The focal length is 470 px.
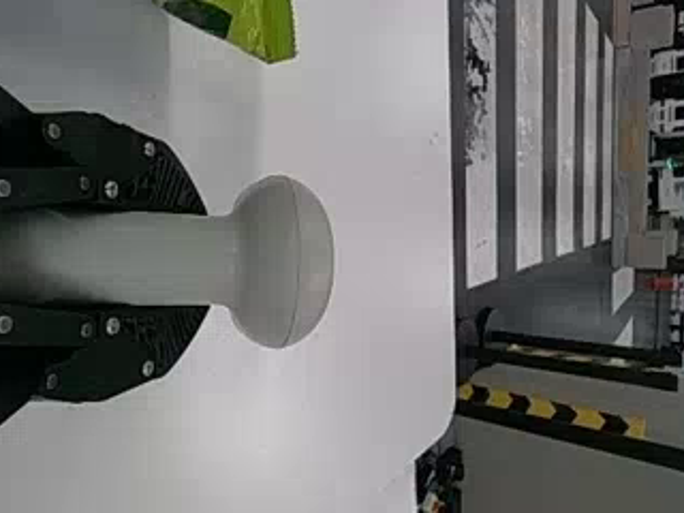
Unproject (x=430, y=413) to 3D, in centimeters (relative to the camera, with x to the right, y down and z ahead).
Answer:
(9.2, 16.3, 48.0)

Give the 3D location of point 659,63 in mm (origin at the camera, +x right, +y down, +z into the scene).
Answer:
(5002, -3053, 7132)

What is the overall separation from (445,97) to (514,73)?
8.529ft

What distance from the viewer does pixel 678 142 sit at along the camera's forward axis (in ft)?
26.57

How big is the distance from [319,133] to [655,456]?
1.20 metres

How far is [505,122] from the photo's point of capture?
2659mm

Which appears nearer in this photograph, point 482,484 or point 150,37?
point 150,37

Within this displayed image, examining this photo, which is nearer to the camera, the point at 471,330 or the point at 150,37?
the point at 150,37

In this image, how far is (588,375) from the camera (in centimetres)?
185.6

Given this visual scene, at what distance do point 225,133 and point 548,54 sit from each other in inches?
142.41

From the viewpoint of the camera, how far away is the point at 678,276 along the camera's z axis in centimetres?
1170.1

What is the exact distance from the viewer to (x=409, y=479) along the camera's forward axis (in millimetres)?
539

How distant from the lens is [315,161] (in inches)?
13.11

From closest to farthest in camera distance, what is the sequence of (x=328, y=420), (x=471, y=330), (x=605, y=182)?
(x=328, y=420), (x=471, y=330), (x=605, y=182)

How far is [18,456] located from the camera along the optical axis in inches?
7.78

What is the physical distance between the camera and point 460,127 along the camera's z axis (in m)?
2.21

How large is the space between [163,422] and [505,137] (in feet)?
9.02

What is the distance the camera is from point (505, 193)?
2699 millimetres

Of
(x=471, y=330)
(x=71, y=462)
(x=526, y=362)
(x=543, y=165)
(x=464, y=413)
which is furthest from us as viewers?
(x=543, y=165)

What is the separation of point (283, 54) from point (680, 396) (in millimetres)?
2510

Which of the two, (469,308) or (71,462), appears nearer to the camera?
(71,462)

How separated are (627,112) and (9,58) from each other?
6.93 metres

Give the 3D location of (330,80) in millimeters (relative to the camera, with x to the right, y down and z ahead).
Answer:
(-9, -131, 342)
